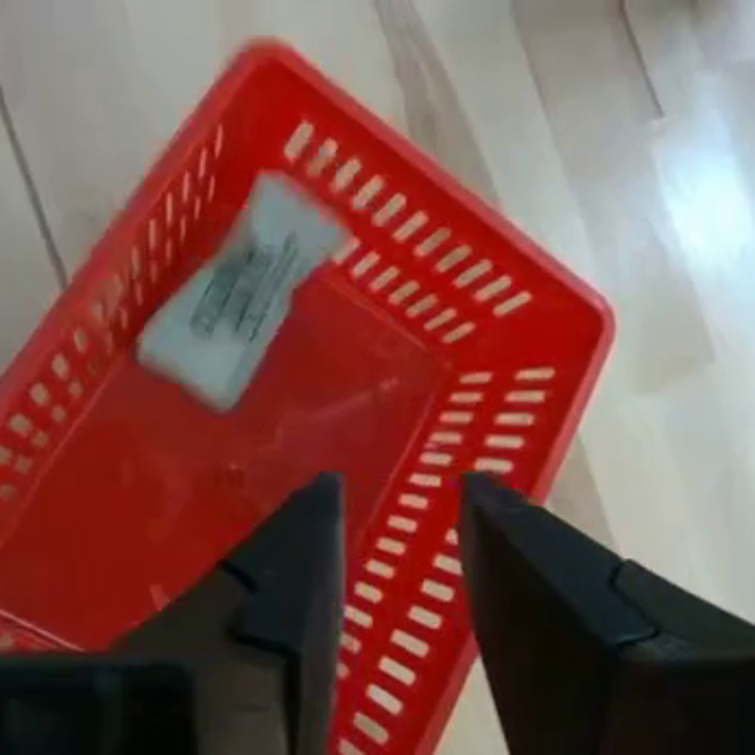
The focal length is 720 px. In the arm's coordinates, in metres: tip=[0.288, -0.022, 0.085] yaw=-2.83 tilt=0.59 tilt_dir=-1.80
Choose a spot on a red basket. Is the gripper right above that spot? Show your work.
Red basket: at (542, 295)
Where the gripper would land: (273, 500)
Offset right in the image ≈ 0.059 m
Offset up in the image ≈ 0.053 m
Image right, in the arm's axes = (cos(yaw), sin(yaw)) = (cos(-2.83), sin(-2.83)) = (-0.952, -0.307)
Image up, in the arm's axes = (-sin(yaw), cos(yaw)) = (0.307, -0.952)
Move = offset right × image right + offset up × image up = 0.059 × (-0.952, -0.307) + 0.053 × (0.307, -0.952) = (-0.040, -0.069) m
Goal = tip + move = (0.288, -0.022) + (-0.040, -0.069) = (0.248, -0.091) m
Length of the move = √((-0.040)² + (-0.069)²) = 0.080 m
Lined up (within 0.02 m)? 0.080 ≥ 0.02, so no
